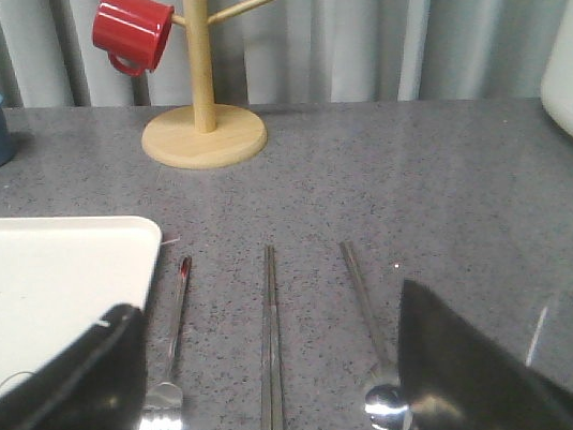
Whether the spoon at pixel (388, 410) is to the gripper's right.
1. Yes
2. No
1.
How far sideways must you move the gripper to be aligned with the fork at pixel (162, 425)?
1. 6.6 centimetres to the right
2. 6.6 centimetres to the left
2.
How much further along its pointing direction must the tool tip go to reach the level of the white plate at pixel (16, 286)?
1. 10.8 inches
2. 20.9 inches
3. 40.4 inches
1.
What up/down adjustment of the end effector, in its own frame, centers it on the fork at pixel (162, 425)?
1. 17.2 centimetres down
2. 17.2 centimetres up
1.
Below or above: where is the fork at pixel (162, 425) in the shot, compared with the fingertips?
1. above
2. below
2.
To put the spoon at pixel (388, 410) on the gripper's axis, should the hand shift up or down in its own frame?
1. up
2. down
2.
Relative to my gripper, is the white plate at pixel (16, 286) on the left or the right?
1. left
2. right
1.
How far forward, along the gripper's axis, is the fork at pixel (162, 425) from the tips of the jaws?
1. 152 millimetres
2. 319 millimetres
1.
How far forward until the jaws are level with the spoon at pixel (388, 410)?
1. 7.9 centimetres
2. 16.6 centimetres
2.
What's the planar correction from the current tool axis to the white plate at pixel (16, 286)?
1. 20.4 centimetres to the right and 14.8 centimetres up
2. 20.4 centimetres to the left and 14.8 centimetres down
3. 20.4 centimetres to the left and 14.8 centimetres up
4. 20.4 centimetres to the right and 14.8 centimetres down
2.
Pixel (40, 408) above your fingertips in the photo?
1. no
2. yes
1.
